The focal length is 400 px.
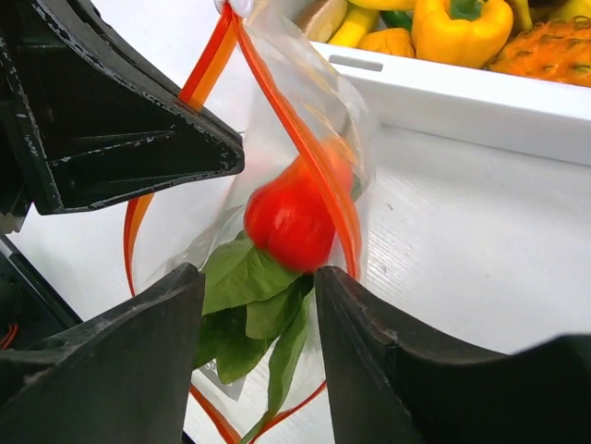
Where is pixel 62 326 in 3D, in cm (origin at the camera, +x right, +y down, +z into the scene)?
(-25.7, 11.5, 41.9)

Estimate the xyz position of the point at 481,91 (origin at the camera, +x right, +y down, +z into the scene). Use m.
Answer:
(0.121, -0.086, 0.269)

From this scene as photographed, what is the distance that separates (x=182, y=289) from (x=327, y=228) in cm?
10.7

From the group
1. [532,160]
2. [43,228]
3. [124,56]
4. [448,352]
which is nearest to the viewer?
[448,352]

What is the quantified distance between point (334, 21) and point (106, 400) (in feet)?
1.372

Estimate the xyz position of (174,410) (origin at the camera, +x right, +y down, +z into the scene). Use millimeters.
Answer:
(-32, 50, 103)

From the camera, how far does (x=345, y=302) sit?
101 millimetres

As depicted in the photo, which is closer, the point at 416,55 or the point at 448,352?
the point at 448,352

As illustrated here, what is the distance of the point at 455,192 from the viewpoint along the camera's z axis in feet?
1.322

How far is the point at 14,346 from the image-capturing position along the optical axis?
420 millimetres

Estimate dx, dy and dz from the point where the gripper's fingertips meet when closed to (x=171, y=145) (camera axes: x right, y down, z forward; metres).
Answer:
(-0.038, -0.049, 0.013)

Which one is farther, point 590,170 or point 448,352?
point 590,170

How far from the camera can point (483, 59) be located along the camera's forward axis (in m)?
0.346

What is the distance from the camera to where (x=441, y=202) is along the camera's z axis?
403mm

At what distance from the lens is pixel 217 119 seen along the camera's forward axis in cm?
17.5

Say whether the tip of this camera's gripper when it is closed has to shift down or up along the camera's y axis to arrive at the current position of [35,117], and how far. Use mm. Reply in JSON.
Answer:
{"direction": "up", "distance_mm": 53}

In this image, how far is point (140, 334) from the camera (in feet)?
0.265

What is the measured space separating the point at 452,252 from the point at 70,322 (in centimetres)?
40.9

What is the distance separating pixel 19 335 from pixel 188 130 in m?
0.407

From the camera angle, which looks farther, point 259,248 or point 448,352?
point 259,248

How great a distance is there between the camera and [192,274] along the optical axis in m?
0.127

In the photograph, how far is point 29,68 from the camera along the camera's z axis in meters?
0.123

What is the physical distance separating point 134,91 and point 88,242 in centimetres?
35.5

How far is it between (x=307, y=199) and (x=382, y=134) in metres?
0.249

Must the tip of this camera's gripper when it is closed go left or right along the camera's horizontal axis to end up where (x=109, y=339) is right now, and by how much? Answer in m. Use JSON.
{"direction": "left", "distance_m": 0.021}

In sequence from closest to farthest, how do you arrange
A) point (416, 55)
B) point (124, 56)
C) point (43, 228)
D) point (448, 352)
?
point (448, 352), point (124, 56), point (416, 55), point (43, 228)

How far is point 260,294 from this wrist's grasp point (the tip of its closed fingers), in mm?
56
